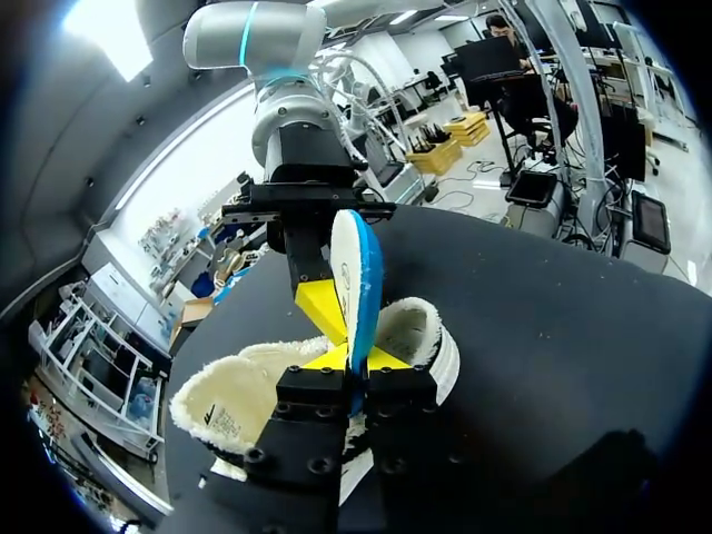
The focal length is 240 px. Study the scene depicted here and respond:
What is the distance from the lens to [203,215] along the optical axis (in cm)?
365.3

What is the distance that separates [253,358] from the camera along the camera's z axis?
4.43 inches

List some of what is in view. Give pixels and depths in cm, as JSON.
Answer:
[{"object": "insole", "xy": [356, 267], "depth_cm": 9.3}]

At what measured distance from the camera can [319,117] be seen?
192mm

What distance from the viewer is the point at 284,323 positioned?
317mm

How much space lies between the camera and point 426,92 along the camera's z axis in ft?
15.514

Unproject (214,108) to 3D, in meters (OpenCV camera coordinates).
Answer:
(-2.695, -2.859, 3.084)

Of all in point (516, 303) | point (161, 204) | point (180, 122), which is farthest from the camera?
point (161, 204)

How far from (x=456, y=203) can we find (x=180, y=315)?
82.03 inches

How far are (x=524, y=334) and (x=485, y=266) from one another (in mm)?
82

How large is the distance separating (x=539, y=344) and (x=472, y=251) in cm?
12.2

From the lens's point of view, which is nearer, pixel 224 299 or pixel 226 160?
pixel 224 299

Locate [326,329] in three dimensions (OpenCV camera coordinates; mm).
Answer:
(-17, 36, 119)

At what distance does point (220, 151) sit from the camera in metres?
3.519

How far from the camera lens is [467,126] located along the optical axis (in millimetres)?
2019

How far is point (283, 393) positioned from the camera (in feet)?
0.234

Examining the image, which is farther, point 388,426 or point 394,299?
point 394,299

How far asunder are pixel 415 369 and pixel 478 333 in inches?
4.28
